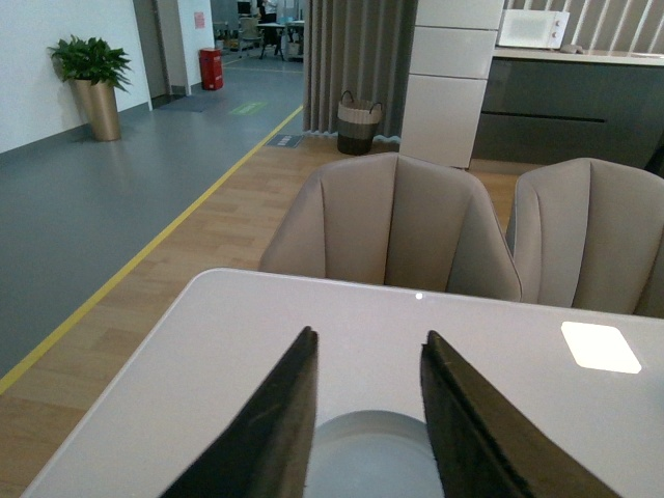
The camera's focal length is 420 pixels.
Is the plate at pixel (368, 457) on the left or right of the gripper as seen in the photo? Reply in plain English. -> Pretty sure it's right.
i need the depth for the plate at pixel (368, 457)
Answer in inches. Reply in plain English. -> Depth: 17.2 in.
From the camera's perspective on the wrist, up or down to point at the plate at pixel (368, 457)? Reply in plain English. -> Down from the camera's view.
